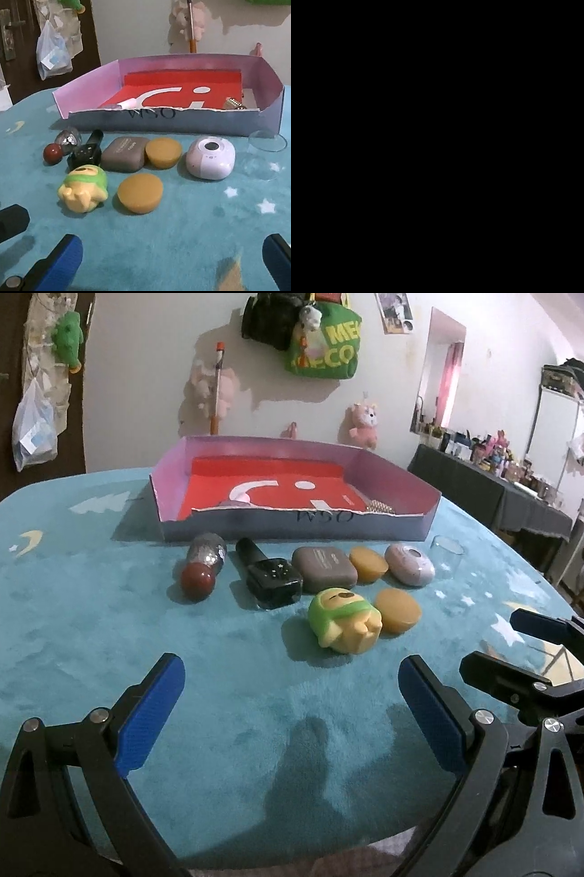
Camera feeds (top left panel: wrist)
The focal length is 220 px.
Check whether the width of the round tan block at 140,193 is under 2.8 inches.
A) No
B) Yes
B
